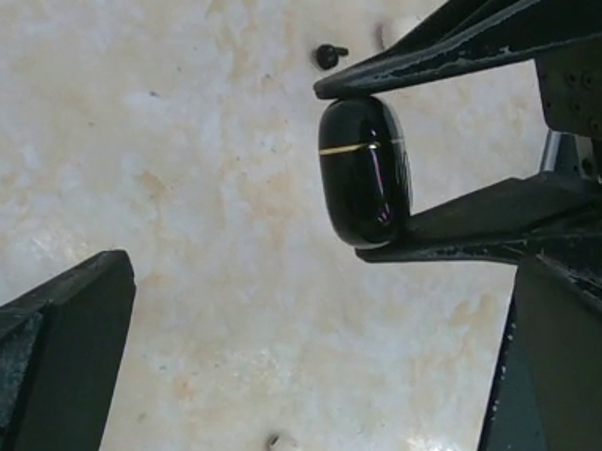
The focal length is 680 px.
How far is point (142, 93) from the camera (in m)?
0.402
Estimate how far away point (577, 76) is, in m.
0.216
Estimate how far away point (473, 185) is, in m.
0.536
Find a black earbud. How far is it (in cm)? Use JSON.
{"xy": [360, 144], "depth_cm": 18.6}
